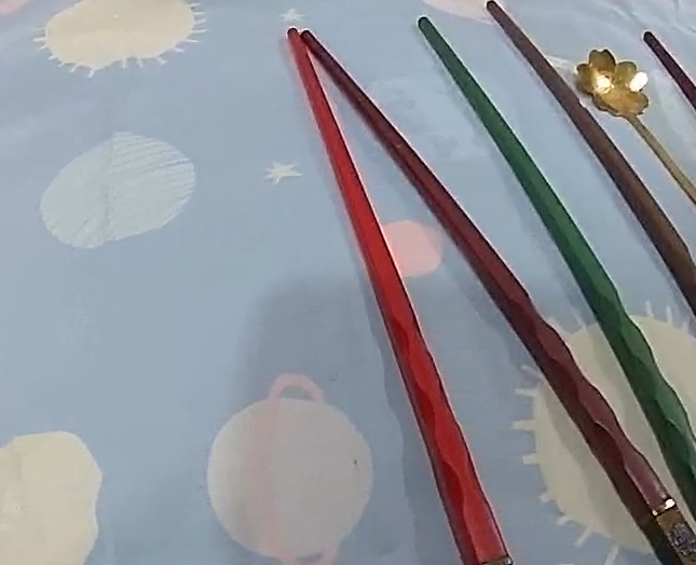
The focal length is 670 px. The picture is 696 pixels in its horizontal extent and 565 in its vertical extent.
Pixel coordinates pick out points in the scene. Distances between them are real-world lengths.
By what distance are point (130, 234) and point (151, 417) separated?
5.8 cm

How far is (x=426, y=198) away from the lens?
7.23 inches

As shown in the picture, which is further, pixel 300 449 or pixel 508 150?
pixel 508 150

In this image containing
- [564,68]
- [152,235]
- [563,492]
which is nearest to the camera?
[563,492]

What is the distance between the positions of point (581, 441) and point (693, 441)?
0.089ft

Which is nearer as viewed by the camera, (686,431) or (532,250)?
(686,431)

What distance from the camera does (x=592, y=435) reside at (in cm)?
13.7

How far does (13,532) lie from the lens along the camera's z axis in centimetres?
12.4

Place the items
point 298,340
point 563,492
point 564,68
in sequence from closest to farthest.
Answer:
1. point 563,492
2. point 298,340
3. point 564,68

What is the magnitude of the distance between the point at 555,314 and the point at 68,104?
0.582ft

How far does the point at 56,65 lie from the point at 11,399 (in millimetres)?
146

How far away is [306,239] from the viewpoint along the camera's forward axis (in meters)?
0.175

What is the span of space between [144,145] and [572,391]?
0.146 meters

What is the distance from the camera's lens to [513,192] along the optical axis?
0.186m

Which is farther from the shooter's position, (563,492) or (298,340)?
(298,340)

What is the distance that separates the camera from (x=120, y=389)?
5.77 inches

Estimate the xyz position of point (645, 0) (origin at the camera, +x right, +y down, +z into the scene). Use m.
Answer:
(0.135, -0.141, 0.274)

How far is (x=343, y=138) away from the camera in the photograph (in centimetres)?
20.1

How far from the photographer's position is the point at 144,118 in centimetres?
21.0

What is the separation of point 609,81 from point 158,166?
15.3 centimetres

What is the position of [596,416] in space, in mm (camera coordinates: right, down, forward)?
(55, 29, 139)

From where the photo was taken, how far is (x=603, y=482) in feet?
0.431

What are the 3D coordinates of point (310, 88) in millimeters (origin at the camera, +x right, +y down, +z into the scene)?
(-13, -65, 217)
